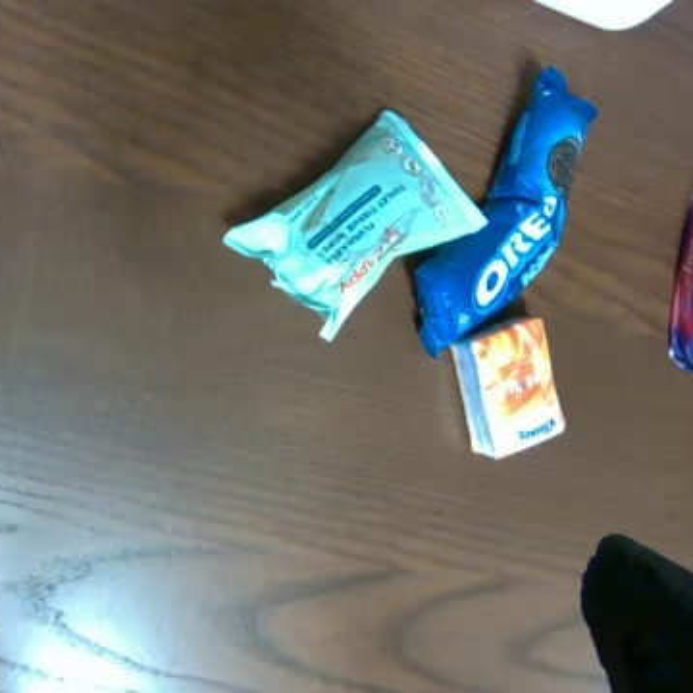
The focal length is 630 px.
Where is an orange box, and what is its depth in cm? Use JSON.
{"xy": [503, 364], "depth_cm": 36.1}
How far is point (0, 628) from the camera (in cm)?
31.4
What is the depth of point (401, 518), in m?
0.38
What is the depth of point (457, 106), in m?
0.38
